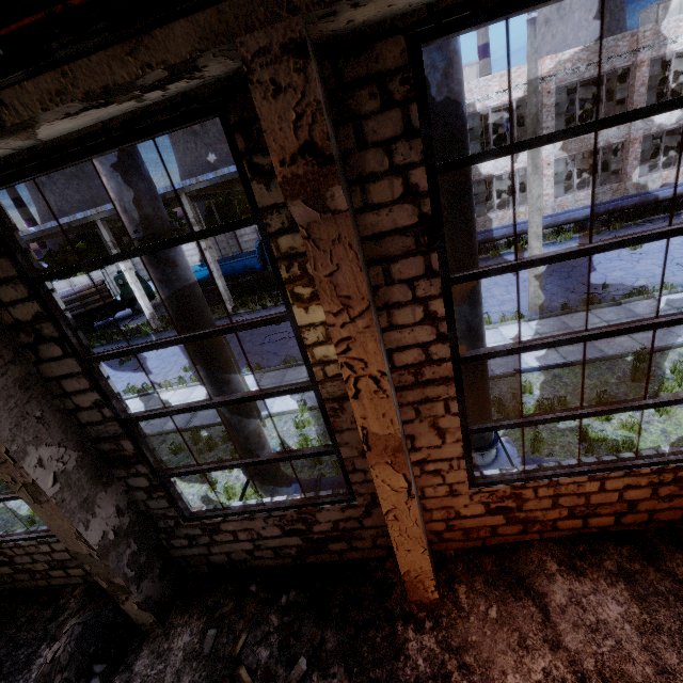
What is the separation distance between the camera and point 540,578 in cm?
465

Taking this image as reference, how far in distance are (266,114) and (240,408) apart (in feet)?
15.2

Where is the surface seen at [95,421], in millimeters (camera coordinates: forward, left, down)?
(4703, 3388, 1095)

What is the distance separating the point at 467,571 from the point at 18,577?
8.39 meters

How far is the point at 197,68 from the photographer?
7.27ft

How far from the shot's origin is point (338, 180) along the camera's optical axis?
226cm

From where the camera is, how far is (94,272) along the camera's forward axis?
43.4 metres

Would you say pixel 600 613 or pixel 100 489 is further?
pixel 100 489

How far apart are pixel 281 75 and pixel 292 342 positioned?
14146 millimetres

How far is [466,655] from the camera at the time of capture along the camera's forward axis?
4.24m

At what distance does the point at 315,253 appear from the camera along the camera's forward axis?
269 centimetres

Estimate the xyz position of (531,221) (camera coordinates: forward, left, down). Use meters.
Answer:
(11.23, -6.27, -3.95)

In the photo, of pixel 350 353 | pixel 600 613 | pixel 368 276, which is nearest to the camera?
pixel 350 353

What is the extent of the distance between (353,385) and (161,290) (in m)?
3.35

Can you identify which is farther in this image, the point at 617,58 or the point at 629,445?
the point at 617,58

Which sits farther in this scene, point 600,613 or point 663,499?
point 663,499

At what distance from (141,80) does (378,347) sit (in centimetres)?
248

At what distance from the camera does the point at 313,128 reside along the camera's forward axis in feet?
7.02

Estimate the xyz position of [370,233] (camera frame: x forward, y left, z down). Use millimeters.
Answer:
(3361, -289, -1066)

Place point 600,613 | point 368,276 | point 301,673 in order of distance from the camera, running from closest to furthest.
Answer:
1. point 368,276
2. point 600,613
3. point 301,673

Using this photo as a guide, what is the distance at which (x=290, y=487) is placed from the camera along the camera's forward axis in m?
6.69

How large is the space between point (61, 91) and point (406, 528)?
4943 mm

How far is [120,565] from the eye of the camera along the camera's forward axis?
16.3 feet
